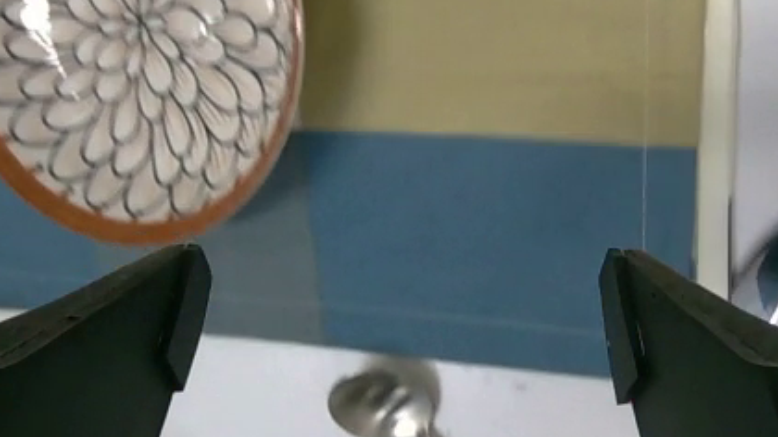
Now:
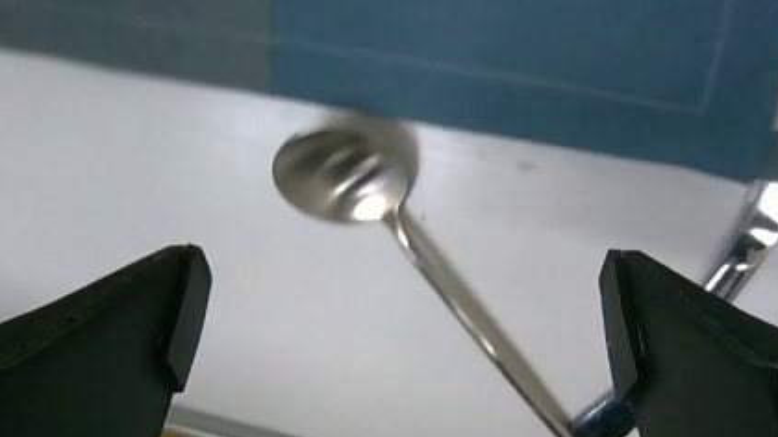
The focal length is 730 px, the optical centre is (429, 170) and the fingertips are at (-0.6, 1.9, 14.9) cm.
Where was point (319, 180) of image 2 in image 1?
[363, 409]
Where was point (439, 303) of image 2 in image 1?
out of view
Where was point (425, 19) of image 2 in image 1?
[430, 285]
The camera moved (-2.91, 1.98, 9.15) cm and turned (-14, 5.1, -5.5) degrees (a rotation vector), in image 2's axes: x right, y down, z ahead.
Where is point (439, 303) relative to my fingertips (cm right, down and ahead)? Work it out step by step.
In image 1: out of view, so can't triangulate
Depth ≈ 30.0 cm
Right of the camera = (x - centre x) × depth / focal length = (439 - 429) × 30.0 / 730 = 0.4 cm
Down from the camera = (y - centre y) × depth / focal length = (303 - 170) × 30.0 / 730 = 5.5 cm
From the fingertips = (right, down, depth) - fingertips = (0.4, 5.5, 30.0) - (-0.6, 1.9, 14.9) = (1.0, 3.6, 15.1) cm
Is that point where the fingertips would close? no
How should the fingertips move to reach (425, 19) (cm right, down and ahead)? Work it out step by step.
In image 1: (430, 285)
Lens distortion: small
With the camera's turn undone = (430, 285) rotated by (14, -5.1, 5.5) degrees = (362, 102)
Shift in y = 102 - 19 = 83 px
Pixels from centre = 102 - 170 = -68 px
Depth = (focal length × move down - pixels from centre × move ahead) / shift = (730 × 1.98 - (-68) × 9.15) / 83 = (1445.4 - (-622.2)) / 83 = 2067.6 / 83 = 24.9 cm
Right of the camera = (x - centre x) × depth / focal length = (425 - 429) × 24.9 / 730 = -0.1 cm
Down from the camera = (y - centre y) × depth / focal length = (19 - 170) × 24.9 / 730 = -5.2 cm
From the fingertips = (right, down, depth) - fingertips = (-0.1, -5.2, 24.9) - (-0.6, 1.9, 14.9) = (0.5, -7.1, 10.0) cm
Is that point where the fingertips would close? no
